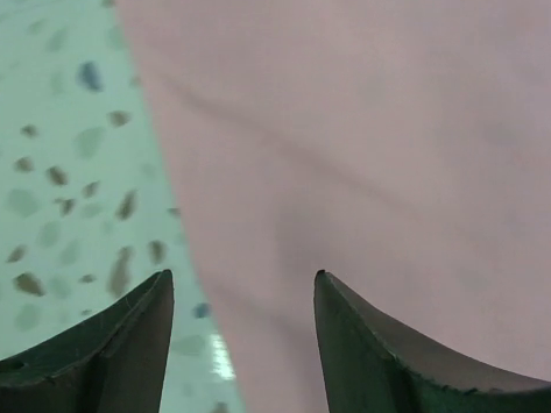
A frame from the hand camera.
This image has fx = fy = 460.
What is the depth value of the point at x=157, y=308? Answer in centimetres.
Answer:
12.1cm
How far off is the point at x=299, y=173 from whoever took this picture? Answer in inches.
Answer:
9.7in
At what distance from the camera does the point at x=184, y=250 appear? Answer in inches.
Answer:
10.0in
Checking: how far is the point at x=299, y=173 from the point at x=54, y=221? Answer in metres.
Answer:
0.146m
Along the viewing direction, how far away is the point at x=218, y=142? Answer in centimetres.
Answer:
25.2cm
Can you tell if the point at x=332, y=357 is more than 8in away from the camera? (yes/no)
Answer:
no
